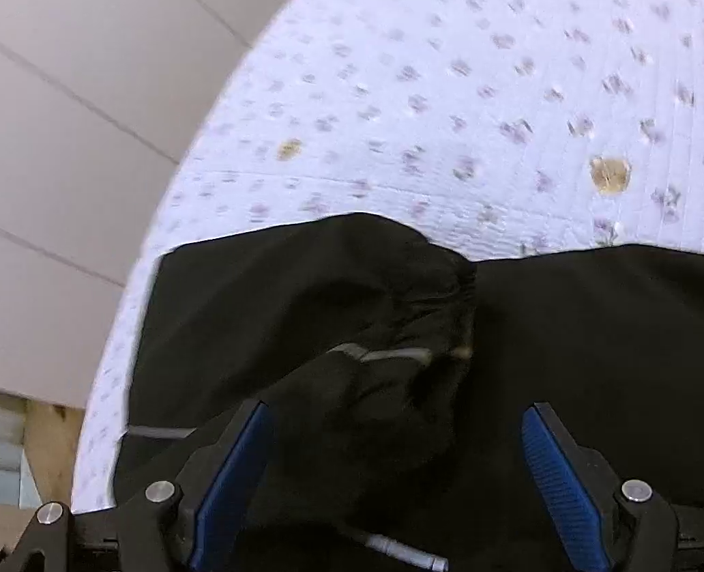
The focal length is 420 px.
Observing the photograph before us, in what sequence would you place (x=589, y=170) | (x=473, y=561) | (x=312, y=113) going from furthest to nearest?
(x=312, y=113) > (x=589, y=170) > (x=473, y=561)

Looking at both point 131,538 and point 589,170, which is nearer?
point 131,538

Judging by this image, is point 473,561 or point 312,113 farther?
point 312,113

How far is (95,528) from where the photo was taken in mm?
66

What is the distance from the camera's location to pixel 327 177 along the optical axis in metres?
0.269

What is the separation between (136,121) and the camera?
0.983m

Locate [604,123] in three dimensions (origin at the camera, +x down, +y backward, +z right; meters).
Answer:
(-0.085, -0.178, 0.127)

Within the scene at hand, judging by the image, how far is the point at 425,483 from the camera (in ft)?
0.536

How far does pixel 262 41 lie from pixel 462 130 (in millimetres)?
321

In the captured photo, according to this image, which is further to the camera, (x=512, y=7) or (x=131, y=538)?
(x=512, y=7)

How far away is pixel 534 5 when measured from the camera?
9.10 inches

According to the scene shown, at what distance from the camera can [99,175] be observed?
3.126 feet

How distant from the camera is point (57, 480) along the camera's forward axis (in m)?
1.577

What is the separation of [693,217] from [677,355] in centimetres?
6.4

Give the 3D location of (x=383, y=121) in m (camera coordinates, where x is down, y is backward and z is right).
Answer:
(-0.106, -0.261, 0.018)

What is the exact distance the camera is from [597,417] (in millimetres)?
139

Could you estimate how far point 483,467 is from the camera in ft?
0.515

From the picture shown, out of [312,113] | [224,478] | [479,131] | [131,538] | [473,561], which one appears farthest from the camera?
[312,113]

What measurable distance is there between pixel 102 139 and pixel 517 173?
3.581 ft

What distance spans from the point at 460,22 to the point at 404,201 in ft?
0.517

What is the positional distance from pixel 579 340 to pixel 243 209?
9.64 inches

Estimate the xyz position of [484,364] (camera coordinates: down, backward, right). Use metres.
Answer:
(0.033, -0.174, 0.056)

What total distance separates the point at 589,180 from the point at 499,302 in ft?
0.244
